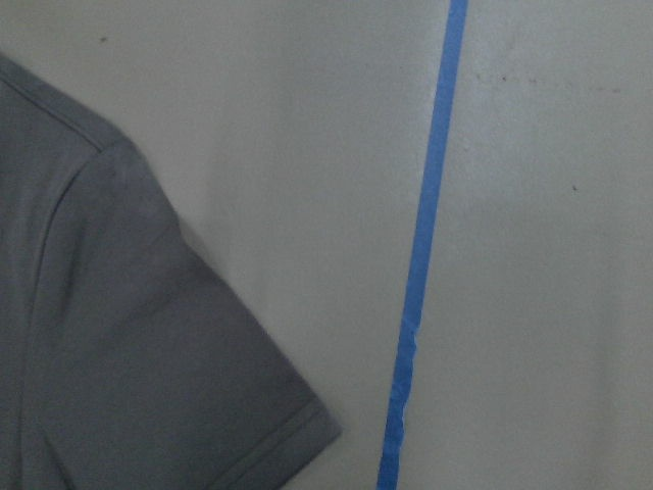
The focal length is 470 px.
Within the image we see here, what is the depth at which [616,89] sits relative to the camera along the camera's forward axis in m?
0.26

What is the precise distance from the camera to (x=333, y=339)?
25.4 centimetres

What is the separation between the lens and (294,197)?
10.59 inches

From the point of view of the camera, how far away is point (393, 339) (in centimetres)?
25.1

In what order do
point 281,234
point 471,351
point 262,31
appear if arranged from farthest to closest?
point 262,31
point 281,234
point 471,351

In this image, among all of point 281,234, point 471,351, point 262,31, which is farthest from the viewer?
point 262,31

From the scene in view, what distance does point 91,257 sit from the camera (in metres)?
0.27

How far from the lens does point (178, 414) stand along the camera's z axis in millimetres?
255

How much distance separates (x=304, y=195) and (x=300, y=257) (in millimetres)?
36

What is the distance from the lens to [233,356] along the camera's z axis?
25.8 centimetres

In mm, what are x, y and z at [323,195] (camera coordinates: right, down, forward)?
(-2, -27, 267)

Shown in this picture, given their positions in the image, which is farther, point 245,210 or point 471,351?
point 245,210

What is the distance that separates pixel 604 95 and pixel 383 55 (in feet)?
0.41

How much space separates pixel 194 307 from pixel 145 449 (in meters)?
0.08

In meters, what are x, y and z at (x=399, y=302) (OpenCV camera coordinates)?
(0.039, 0.032, 0.254)

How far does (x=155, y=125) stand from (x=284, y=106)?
0.08 metres

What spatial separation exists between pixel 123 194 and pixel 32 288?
0.07 meters

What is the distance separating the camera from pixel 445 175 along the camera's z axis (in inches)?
10.32

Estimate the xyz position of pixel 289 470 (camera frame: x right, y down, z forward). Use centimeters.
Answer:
(-2.0, 11.8, 24.5)

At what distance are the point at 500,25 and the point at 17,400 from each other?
34.7 centimetres

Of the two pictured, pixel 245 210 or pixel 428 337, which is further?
pixel 245 210

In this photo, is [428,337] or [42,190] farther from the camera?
[42,190]

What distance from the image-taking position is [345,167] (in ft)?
0.88
